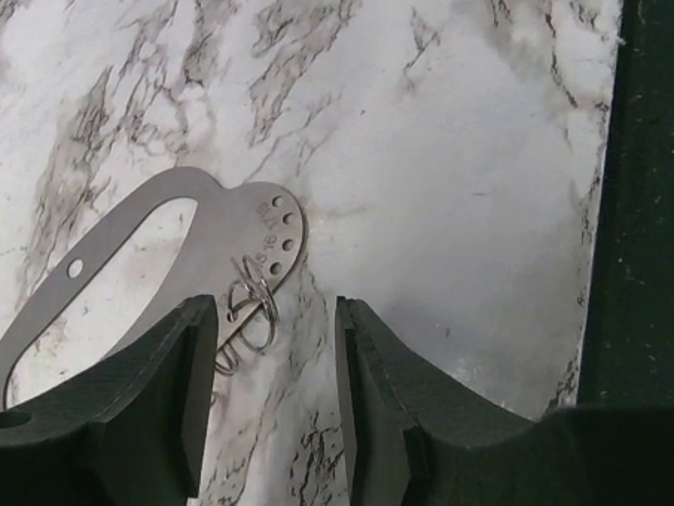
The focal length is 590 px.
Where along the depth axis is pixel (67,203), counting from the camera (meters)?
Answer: 0.236 meters
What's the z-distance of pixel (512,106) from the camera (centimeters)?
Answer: 17.9 centimeters
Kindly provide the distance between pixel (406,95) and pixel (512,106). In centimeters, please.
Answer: 3.5 centimeters
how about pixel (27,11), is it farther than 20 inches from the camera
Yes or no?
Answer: no
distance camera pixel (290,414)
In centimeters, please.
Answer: 16.9 centimeters
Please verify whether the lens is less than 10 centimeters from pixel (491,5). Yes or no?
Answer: no
